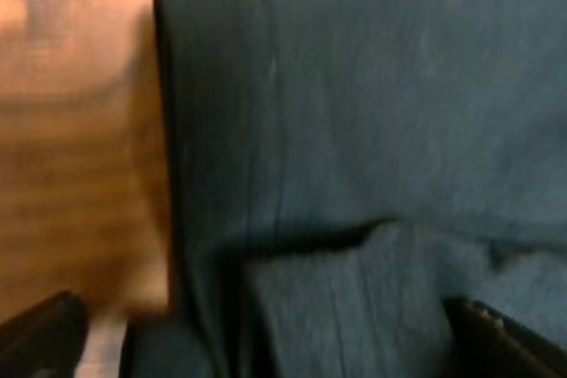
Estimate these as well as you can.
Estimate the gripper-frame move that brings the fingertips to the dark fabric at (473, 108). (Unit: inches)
Move 2.0 inches right, 1.5 inches up and 1.2 inches forward.
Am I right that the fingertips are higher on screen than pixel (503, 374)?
Yes.
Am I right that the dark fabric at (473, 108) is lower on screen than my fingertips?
No.
